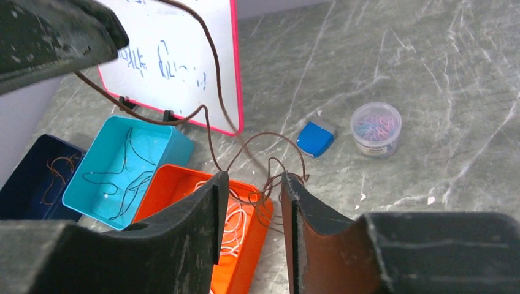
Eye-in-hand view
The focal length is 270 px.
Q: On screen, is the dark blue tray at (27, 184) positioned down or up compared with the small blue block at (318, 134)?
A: down
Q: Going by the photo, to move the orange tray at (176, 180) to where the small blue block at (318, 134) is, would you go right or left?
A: right
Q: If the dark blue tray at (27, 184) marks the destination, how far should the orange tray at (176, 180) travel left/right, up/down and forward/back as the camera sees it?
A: 372 millimetres to the left; 26 millimetres down; 130 millimetres forward
